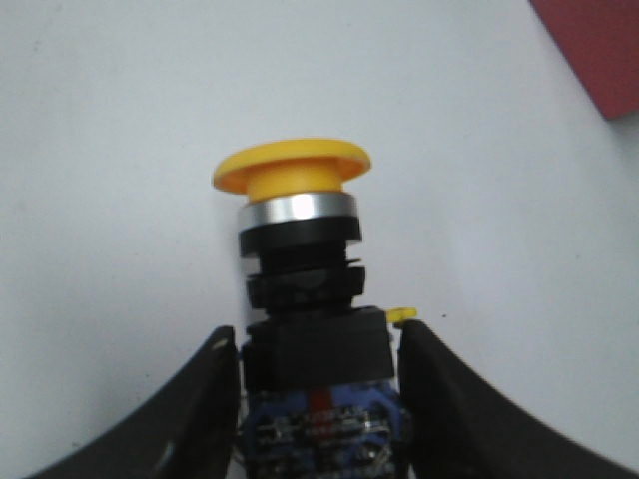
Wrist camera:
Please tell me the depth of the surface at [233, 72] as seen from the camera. Approximately 14.1 centimetres.
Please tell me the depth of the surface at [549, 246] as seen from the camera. Approximately 16.3 centimetres.
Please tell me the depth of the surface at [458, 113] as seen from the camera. Approximately 15.9 centimetres.
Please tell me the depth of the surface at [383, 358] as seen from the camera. Approximately 9.5 centimetres.
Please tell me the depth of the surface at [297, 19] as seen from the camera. Approximately 14.7 centimetres.
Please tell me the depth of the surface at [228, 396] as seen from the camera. Approximately 8.3 centimetres.
